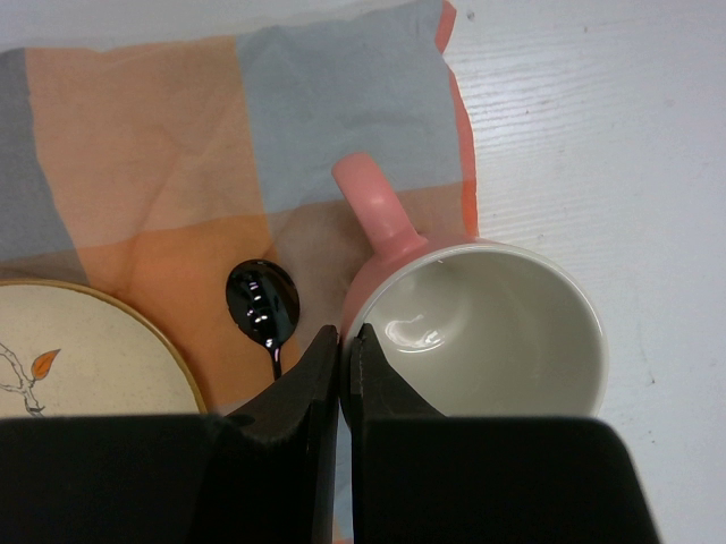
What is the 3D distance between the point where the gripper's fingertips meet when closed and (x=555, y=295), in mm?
72

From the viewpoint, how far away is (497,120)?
23.9 centimetres

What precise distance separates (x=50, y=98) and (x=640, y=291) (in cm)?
32.4

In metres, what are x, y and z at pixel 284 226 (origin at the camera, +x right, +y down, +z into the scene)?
(-0.040, -0.025, 0.224)

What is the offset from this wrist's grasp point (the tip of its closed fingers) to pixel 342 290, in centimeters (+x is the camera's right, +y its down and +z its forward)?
(-0.7, -1.1, 8.7)

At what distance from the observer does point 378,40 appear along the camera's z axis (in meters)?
0.209

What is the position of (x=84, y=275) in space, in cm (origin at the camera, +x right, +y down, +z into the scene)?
(-14.3, 0.0, 22.7)

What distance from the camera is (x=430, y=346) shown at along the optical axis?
20.1 cm

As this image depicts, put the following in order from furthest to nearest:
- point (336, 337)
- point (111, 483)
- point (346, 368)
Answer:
1. point (336, 337)
2. point (346, 368)
3. point (111, 483)

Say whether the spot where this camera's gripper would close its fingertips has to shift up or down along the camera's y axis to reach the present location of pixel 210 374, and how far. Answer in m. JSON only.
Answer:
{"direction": "down", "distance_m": 0.035}

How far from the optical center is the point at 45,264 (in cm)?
22.3

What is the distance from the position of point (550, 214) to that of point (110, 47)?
0.813 feet

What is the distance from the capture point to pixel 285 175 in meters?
0.218

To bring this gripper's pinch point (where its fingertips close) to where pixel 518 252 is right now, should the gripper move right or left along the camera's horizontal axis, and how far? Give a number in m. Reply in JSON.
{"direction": "right", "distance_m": 0.054}

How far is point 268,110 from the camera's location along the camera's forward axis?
8.38 inches

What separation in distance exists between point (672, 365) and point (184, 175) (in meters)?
0.294

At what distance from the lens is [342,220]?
22.3 centimetres

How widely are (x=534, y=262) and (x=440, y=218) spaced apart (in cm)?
8.5

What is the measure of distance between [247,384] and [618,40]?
0.894 ft

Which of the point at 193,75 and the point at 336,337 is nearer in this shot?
the point at 336,337

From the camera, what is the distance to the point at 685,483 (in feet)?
0.914

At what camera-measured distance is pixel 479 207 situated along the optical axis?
246 millimetres

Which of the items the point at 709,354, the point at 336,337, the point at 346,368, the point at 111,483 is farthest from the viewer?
the point at 709,354

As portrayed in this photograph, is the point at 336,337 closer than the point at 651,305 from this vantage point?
Yes

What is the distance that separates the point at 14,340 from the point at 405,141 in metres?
0.232

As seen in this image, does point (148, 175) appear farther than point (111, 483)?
Yes

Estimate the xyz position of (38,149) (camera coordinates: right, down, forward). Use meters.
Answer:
(-0.154, -0.060, 0.209)
